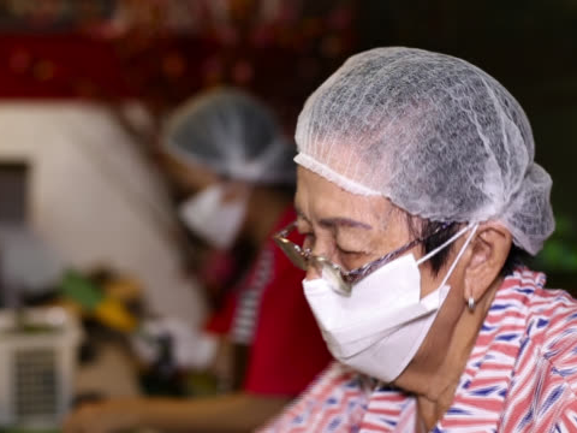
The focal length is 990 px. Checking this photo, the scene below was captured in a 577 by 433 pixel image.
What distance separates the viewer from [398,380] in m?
1.17

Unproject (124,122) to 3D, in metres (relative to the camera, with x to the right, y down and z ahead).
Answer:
(-0.65, -0.38, 3.95)

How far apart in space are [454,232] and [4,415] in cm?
185

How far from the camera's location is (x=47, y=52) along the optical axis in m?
3.80

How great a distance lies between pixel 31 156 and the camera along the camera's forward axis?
4.01 metres

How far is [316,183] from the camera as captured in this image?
1073 mm

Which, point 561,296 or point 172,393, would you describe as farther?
point 172,393

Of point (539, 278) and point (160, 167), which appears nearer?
point (539, 278)

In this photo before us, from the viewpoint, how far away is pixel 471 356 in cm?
108

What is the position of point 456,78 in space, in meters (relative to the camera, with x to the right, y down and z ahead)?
(0.18, -0.14, 1.04)

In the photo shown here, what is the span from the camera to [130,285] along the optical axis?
12.6 ft

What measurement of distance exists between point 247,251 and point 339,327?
1.52 metres

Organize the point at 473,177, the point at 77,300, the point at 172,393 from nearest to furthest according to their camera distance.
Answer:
the point at 473,177, the point at 172,393, the point at 77,300

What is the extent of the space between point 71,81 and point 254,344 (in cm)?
231

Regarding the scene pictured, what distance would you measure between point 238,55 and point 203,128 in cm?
130

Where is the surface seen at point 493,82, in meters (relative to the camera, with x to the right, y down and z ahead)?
(0.22, -0.15, 1.07)

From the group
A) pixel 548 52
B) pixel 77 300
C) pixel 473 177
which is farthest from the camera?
pixel 77 300

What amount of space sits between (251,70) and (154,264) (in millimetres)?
961

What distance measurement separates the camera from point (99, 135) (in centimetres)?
403

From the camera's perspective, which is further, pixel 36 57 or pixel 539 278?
pixel 36 57

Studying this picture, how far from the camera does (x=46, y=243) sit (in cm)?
401

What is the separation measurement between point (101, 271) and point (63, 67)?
0.81 metres

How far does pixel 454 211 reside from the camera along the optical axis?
41.2 inches
